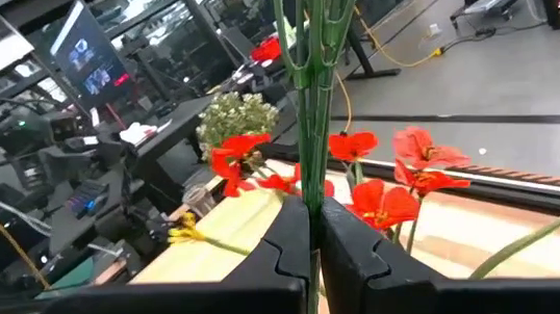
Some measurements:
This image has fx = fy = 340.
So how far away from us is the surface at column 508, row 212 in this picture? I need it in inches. 15.1 in
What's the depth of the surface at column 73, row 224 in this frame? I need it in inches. 47.8 in
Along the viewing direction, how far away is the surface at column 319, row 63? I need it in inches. 3.6 in
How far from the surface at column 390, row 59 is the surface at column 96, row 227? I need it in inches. 127.9 in
